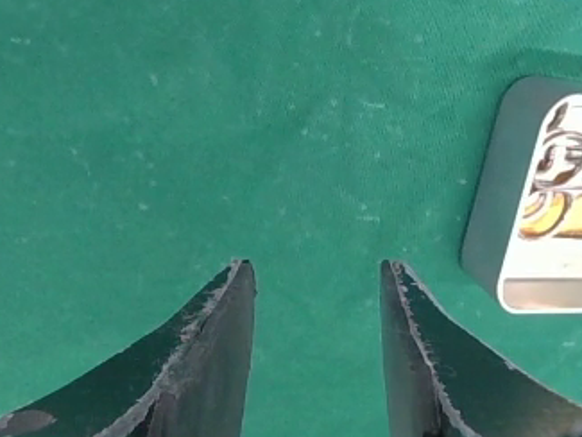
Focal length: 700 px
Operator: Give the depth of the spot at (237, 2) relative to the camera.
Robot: around 21.2 centimetres
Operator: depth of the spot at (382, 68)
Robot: around 23.5 centimetres
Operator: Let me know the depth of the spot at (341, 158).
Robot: around 24.5 centimetres
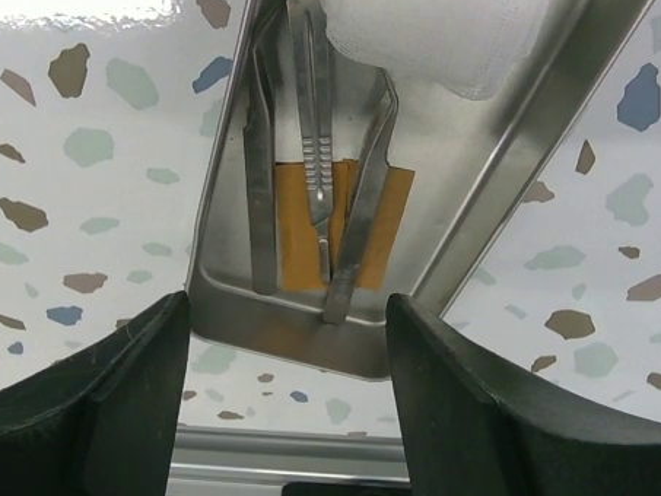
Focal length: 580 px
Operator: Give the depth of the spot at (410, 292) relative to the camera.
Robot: around 23.2 centimetres
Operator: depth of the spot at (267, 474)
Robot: around 33.5 centimetres
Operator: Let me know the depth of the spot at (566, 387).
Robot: around 26.9 centimetres
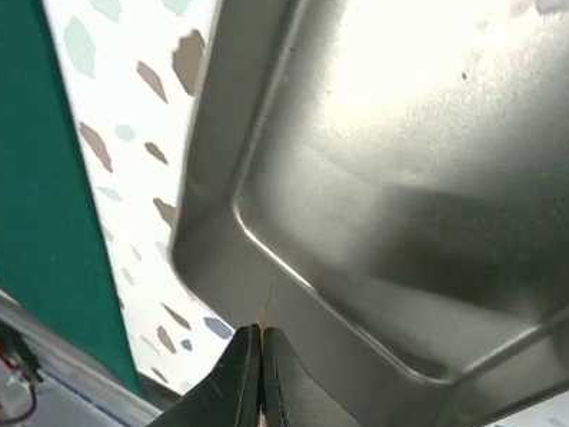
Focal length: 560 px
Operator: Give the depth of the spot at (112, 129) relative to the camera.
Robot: around 19.8 centimetres
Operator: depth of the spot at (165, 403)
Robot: around 37.3 centimetres
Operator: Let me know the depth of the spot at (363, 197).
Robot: around 14.3 centimetres
